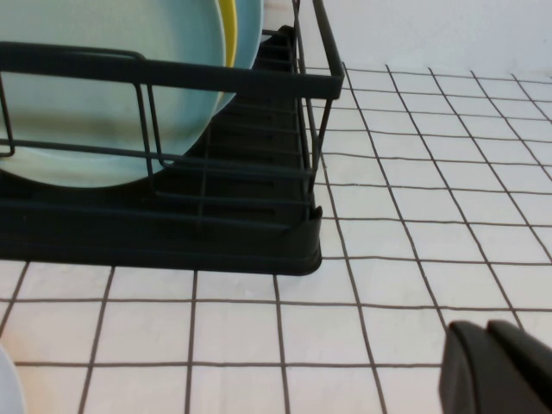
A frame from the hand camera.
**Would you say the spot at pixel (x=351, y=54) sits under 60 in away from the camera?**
Yes.

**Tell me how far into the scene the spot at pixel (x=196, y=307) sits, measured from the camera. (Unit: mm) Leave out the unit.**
344

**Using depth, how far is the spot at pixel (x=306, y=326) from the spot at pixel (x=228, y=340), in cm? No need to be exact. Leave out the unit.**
5

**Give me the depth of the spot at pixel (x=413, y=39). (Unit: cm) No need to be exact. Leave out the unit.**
67

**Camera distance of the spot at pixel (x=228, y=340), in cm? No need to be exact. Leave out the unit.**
33

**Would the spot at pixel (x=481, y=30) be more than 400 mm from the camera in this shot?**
Yes.

